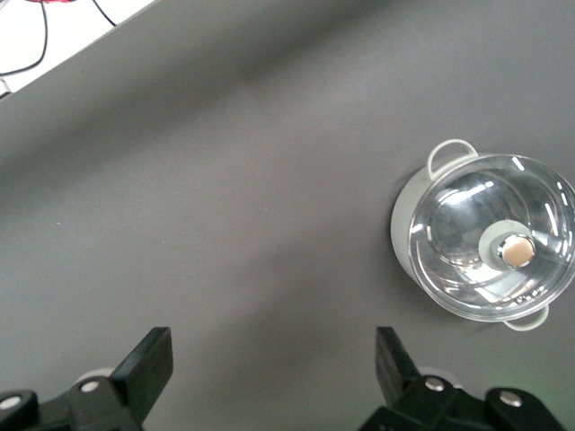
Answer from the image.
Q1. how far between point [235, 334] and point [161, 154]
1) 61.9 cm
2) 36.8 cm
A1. 2)

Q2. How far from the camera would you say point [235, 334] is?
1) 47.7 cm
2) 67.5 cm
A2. 2)

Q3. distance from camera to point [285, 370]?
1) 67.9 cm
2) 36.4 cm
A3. 1)

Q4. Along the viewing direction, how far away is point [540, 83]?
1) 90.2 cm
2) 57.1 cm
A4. 2)

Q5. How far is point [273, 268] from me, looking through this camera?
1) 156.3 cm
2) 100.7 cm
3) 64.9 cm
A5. 3)

